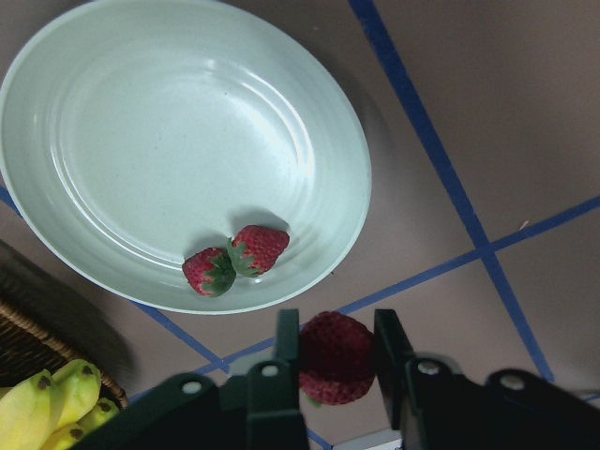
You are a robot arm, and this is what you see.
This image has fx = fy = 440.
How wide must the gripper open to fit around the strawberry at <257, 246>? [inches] ~1.3 inches
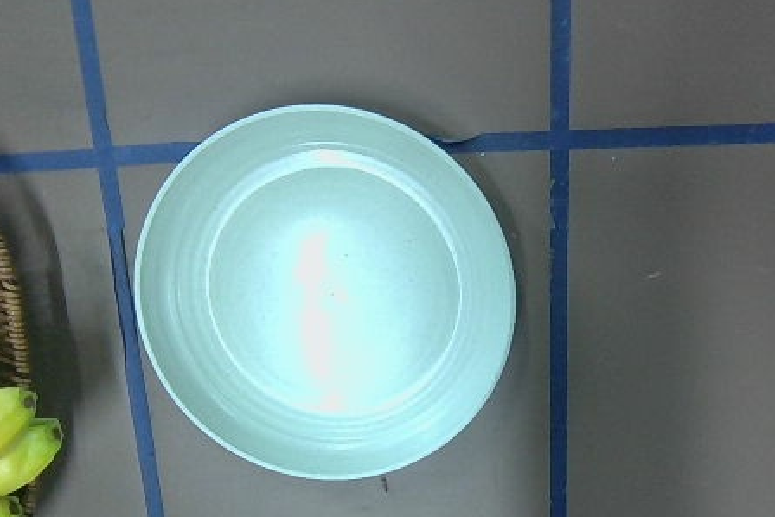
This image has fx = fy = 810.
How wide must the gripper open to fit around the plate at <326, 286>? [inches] ~7.7 inches
